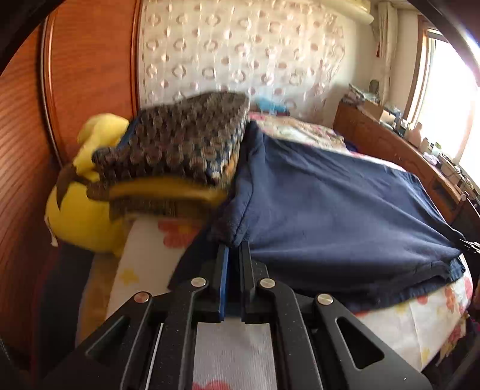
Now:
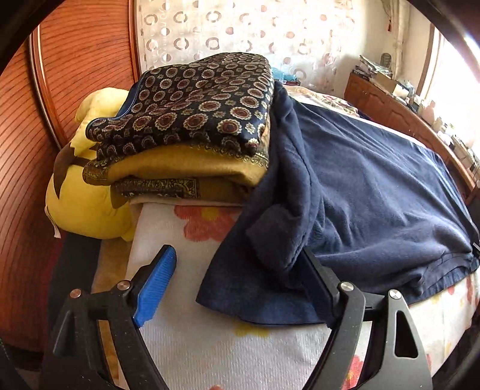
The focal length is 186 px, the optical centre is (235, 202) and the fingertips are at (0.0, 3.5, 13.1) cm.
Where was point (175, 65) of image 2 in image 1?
[166, 105]
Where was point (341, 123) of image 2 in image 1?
[312, 154]
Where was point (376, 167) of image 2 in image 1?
[338, 191]
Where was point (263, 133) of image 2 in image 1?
[227, 167]
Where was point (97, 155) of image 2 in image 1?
[100, 177]
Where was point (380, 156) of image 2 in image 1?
[344, 182]
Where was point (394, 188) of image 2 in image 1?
[356, 208]
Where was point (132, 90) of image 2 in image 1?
[130, 125]
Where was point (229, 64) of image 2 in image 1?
[210, 107]
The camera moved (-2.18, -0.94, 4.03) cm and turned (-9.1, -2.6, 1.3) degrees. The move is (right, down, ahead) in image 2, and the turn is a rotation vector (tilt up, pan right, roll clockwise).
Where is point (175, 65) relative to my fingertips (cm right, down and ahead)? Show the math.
Match in image 1: (166, 105)
Lens distortion: too large to triangulate
Estimated depth: about 17.5 cm
Right of the camera: about -7.4 cm
Down from the camera: about -16.8 cm
From the fingertips = (right, down, depth) - fingertips = (-7.4, -16.8, 17.5) - (0.0, 3.5, 13.1) = (-7.4, -20.3, 4.4) cm
If I closed now, would that point be between the fingertips? no
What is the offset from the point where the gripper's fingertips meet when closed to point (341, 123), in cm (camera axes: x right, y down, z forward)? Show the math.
Match in image 1: (312, 154)
Lens distortion: too large to triangulate
Estimated depth: about 23.0 cm
Right of the camera: about 16.1 cm
Down from the camera: about -12.0 cm
From the fingertips = (right, down, depth) - fingertips = (16.1, -12.0, 23.0) - (0.0, 3.5, 13.1) = (16.1, -15.5, 9.9) cm
If I closed now, would that point be between the fingertips? no
